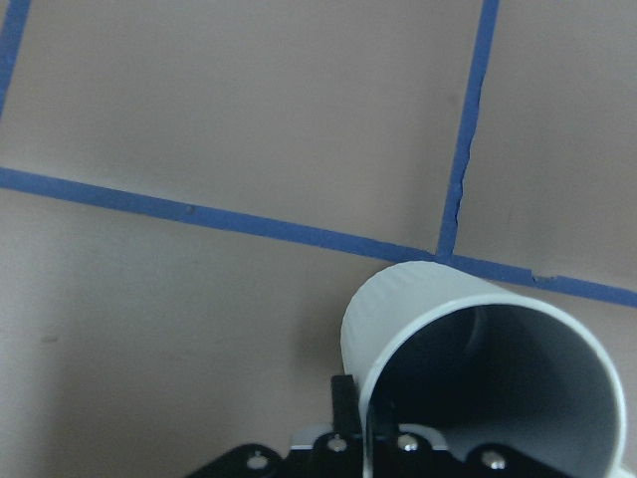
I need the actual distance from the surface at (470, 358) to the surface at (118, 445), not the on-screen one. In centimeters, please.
18.2 cm.

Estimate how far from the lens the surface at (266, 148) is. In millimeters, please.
243 mm.

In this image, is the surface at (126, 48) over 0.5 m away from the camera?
Nope.

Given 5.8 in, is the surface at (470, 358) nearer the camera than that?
Nope.

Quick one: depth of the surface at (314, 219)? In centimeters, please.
24.6 cm.

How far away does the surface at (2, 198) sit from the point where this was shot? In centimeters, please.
22.1 cm.

